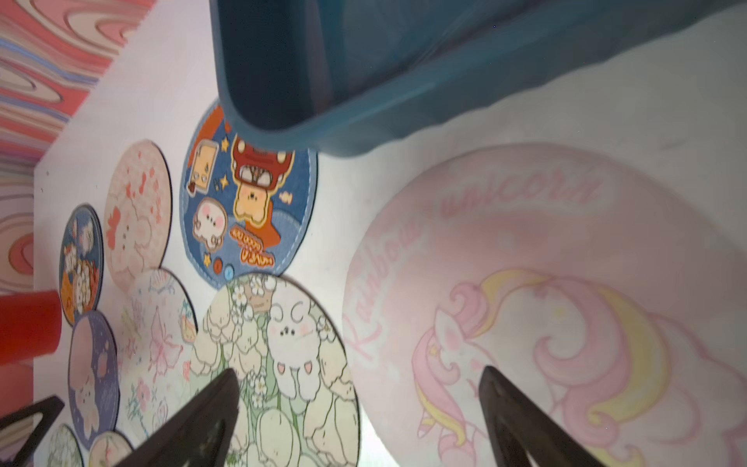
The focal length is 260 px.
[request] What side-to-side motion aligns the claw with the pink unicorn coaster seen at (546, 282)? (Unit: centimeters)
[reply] right 8.8
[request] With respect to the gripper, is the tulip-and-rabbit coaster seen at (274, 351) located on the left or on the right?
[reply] left
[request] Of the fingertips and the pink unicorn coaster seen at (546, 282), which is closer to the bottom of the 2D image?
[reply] the fingertips
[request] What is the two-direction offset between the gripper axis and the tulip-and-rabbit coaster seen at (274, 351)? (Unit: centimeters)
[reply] left 6.9, then down 8.1
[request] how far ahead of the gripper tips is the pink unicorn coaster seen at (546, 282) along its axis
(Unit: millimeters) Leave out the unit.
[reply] 40
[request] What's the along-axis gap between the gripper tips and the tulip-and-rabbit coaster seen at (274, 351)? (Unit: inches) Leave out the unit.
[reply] 3.2
